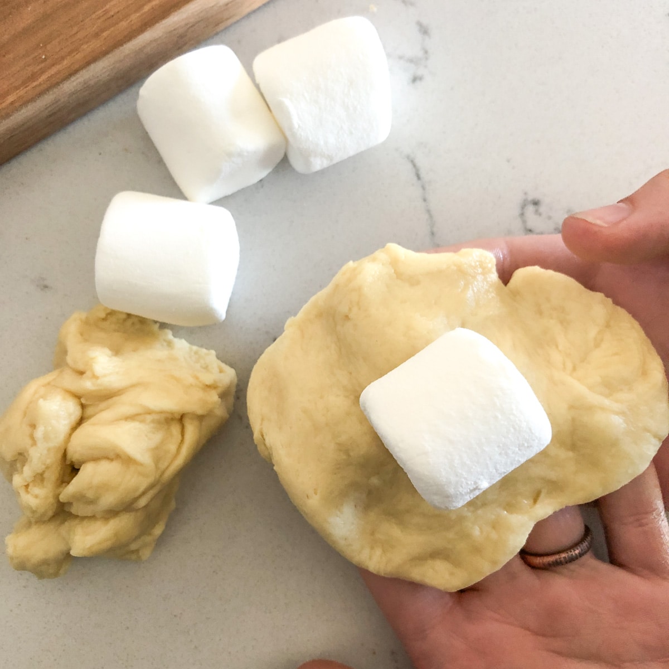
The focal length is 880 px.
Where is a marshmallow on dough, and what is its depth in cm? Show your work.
Pixel: (456, 417)
Edge pixels: (361, 394), (549, 439)
Size in the image = √((549 - 361)² + (439 - 394)²) = 193 px
Physical size ≈ 3.7 cm
Depth = focal length · physical size / size in the image = 880 · 3.7 / 193 = 16.9 cm
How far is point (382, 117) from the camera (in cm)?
21.2
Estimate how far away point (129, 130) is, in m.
0.22
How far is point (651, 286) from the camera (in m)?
0.20
